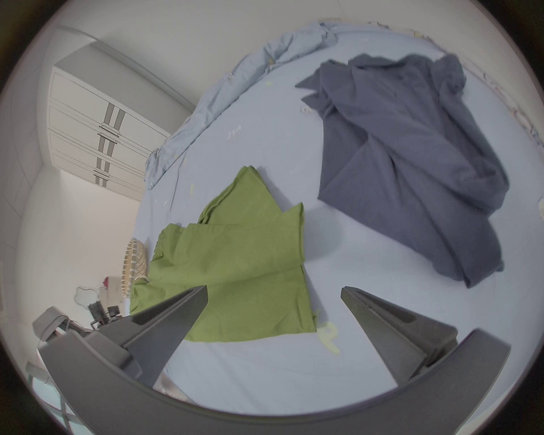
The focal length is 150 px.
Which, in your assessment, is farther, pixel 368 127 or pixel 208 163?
pixel 208 163

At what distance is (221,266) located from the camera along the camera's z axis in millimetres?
166

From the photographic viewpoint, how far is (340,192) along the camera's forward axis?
0.155m

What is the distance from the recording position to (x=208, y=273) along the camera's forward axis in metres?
0.171

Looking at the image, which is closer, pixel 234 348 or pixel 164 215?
pixel 234 348

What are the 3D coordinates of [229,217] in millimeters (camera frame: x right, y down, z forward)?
(-70, 0, 239)

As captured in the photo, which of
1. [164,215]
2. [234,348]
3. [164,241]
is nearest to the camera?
[234,348]

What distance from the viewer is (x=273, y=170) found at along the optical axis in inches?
9.18

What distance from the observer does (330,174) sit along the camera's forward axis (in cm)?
17.3

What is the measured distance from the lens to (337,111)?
19.0cm

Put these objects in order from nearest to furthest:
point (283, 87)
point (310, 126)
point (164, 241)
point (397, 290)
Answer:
point (397, 290) → point (310, 126) → point (283, 87) → point (164, 241)

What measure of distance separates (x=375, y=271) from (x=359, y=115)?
0.183m

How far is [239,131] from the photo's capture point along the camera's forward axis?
350 millimetres

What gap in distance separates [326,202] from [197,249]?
0.218 metres

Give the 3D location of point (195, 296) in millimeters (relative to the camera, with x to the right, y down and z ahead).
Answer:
(-45, 47, 75)

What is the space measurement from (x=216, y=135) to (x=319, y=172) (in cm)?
41.0

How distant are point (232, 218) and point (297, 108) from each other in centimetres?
25.2

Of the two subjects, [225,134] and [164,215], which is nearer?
[225,134]

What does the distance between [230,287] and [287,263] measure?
0.104 meters

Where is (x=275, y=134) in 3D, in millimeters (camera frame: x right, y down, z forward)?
(8, -161, 262)

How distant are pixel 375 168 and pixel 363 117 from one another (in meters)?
0.070

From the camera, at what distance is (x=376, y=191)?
128 millimetres

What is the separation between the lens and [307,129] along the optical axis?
0.223 meters
